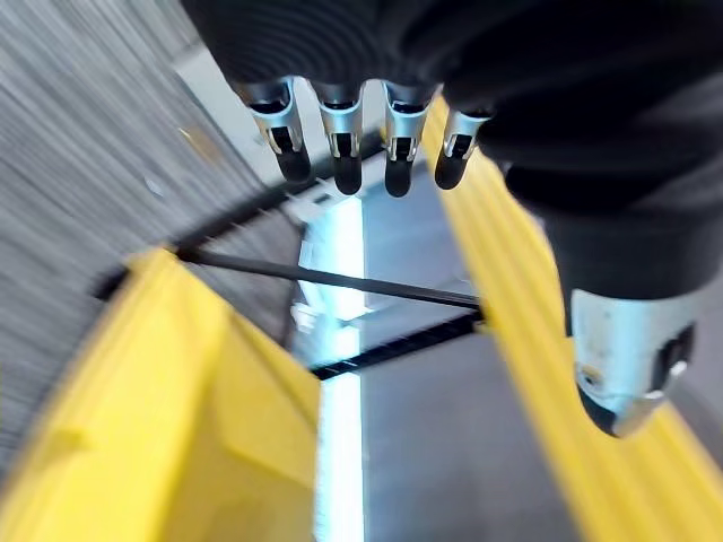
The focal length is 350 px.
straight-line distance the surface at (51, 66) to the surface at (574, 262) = 134.6 centimetres
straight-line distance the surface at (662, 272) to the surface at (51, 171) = 113.1 centimetres
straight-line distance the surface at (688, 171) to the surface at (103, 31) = 160.5 centimetres
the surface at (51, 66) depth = 91.0 centimetres
